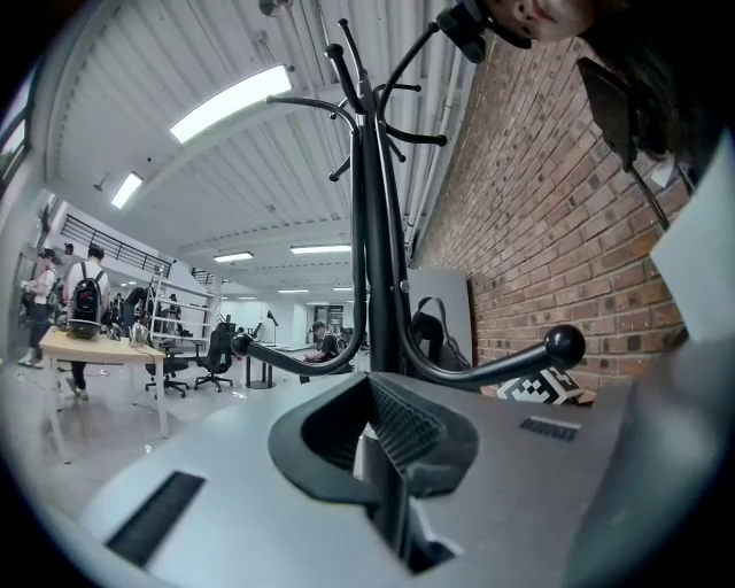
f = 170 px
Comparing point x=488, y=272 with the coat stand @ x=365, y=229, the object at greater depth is point x=488, y=272.
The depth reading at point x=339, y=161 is 178.7 centimetres.
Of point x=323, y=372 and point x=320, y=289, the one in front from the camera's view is point x=323, y=372.
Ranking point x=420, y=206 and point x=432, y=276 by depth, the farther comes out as point x=420, y=206.
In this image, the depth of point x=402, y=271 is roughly 15.1 centimetres.
